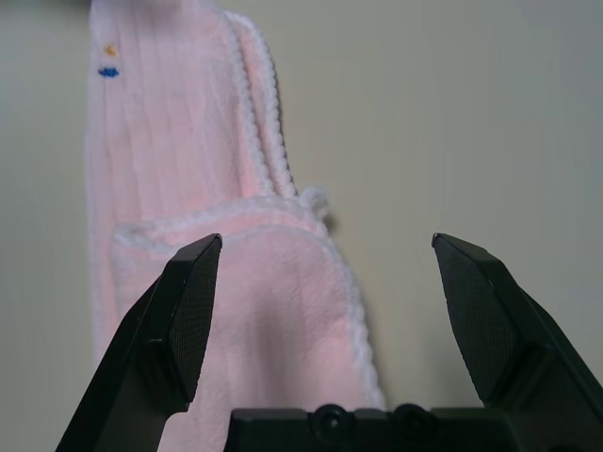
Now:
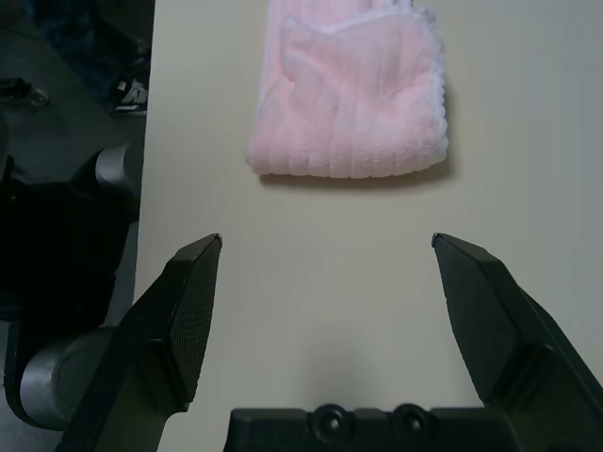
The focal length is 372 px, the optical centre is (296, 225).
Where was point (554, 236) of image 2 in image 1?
[413, 330]
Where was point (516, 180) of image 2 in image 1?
[381, 269]
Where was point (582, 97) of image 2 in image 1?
[437, 182]
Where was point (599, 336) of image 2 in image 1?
hidden
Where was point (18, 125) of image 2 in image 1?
out of view
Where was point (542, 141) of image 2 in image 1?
[403, 227]
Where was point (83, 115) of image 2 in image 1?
out of view
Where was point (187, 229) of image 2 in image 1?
[20, 336]
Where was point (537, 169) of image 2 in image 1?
[399, 257]
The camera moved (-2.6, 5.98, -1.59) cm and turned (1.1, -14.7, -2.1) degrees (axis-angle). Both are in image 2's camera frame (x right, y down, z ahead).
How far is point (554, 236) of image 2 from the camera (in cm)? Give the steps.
Same point in image 1: (413, 330)
Lens distortion: small
Corrected for the turn = (413, 330) rotated by (-1.1, 14.7, 2.1) degrees = (526, 358)
Parallax in y = 358 − 236 = 122 px
Pixels from centre = 358 − 225 = 133 px
Depth = (focal length × move down − pixels from centre × move ahead) / parallax = (372 × 5.98 − 133 × (-1.59)) / 122 = (2224.56 − (-211.47)) / 122 = 2436.03 / 122 = 20.0 cm
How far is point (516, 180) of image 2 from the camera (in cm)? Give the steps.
Same point in image 1: (381, 269)
Lens distortion: small
Corrected for the turn = (381, 269) rotated by (-1.1, 14.7, 2.1) degrees = (489, 286)
Parallax in y = 286 − 180 = 106 px
Pixels from centre = 286 − 225 = 61 px
Depth = (focal length × move down − pixels from centre × move ahead) / parallax = (372 × 5.98 − 61 × (-1.59)) / 106 = (2224.56 − (-96.99)) / 106 = 2321.55 / 106 = 21.9 cm
